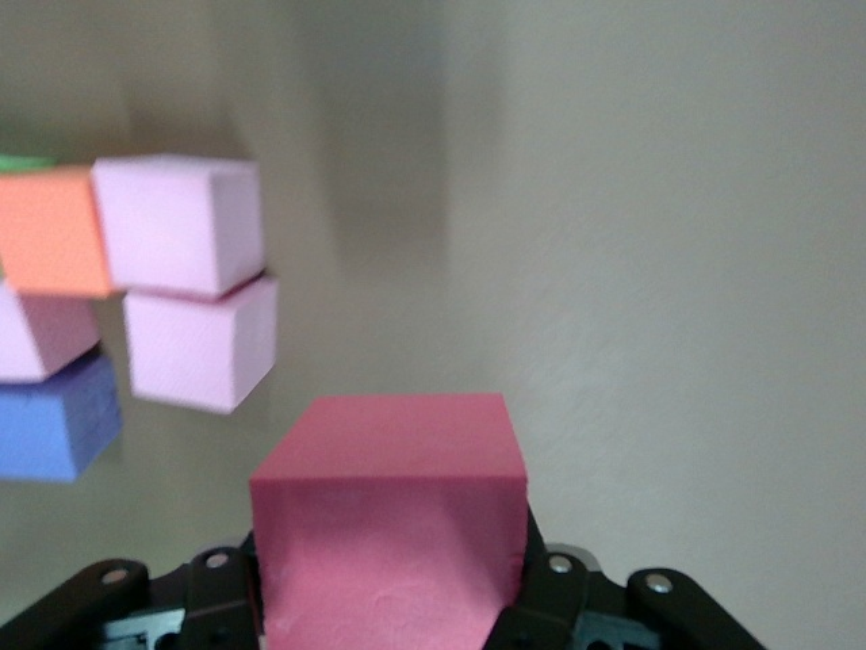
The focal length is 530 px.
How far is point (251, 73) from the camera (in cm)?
28.7
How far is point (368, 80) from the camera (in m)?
0.282
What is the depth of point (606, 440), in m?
0.346
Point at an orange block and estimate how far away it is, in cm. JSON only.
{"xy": [52, 251], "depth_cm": 27.1}
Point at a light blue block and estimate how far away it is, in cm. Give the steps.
Pixel: (61, 420)
Edges: (60, 371), (60, 481)
Size in the image = 481 - 371 = 110 px
Actual size ≈ 7.0 cm
Distance from the camera = focal length · actual size / size in the image = 530 · 7.0 / 110 = 33.7 cm
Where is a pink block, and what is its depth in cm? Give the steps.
Pixel: (389, 500)
Edges: (255, 522), (525, 522)
Size in the image = 525 - 255 = 270 px
Actual size ≈ 5.9 cm
Distance from the camera = focal length · actual size / size in the image = 530 · 5.9 / 270 = 11.6 cm
